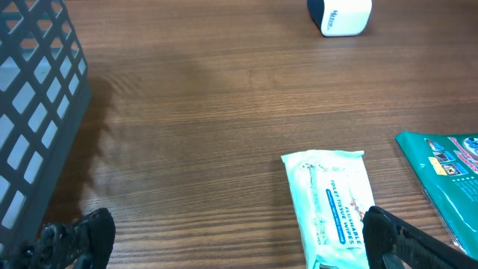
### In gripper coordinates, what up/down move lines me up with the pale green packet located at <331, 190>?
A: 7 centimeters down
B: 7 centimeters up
A

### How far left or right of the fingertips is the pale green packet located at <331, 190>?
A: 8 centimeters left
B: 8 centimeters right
B

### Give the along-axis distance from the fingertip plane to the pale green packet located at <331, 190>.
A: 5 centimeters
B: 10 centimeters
B

